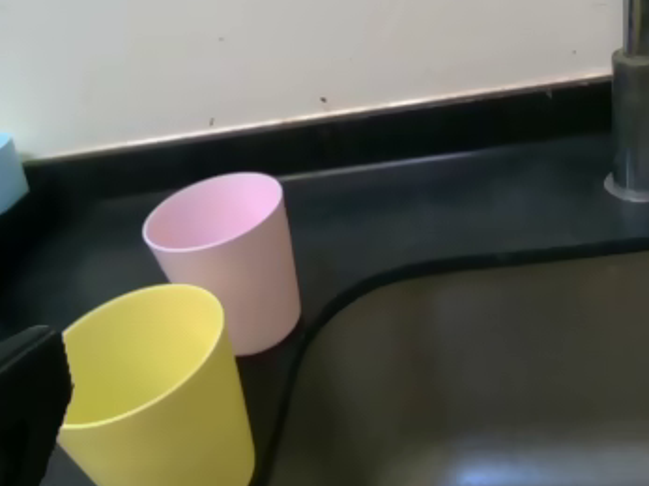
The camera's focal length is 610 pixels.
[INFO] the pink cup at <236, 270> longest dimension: 101 millimeters
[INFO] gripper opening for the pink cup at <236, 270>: 66 millimeters
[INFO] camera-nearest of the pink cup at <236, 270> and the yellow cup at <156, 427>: the yellow cup
